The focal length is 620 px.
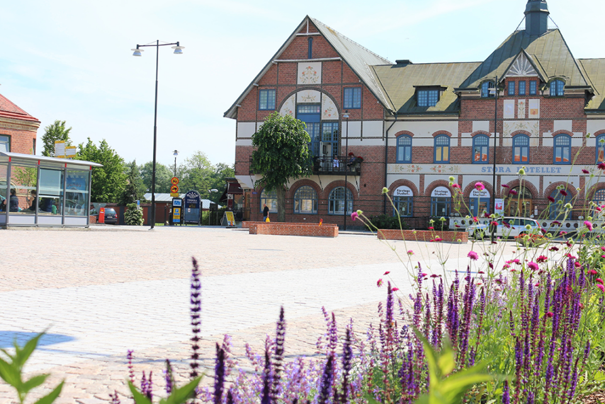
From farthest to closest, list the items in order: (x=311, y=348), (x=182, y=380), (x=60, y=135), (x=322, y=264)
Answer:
(x=60, y=135) → (x=322, y=264) → (x=311, y=348) → (x=182, y=380)

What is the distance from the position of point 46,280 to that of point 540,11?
44013 millimetres

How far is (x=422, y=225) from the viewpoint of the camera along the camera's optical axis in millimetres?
41729

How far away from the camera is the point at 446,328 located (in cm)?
372

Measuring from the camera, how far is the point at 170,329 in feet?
19.8

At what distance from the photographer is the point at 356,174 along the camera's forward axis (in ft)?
140

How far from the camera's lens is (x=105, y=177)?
72719 mm

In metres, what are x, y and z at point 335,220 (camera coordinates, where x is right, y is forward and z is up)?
(2.35, 43.53, -1.29)

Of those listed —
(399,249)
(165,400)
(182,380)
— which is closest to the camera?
(165,400)

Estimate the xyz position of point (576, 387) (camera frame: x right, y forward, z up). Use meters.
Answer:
(1.65, 3.71, -1.12)

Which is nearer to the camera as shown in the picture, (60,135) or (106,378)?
(106,378)

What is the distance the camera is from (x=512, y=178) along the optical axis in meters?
40.5

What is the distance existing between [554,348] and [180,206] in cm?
4424

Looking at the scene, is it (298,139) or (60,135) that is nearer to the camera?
(298,139)

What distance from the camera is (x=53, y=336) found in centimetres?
559

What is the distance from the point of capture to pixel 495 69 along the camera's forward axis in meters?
42.9

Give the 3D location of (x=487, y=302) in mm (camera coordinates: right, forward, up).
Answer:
(1405, 4690, -760)

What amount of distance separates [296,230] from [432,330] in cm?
3027

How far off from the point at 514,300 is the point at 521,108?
38618 mm

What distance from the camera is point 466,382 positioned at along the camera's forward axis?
2.56ft

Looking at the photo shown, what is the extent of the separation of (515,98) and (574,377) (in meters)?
40.2

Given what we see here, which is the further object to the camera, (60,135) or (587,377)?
(60,135)

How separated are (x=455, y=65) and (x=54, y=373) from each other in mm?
46003
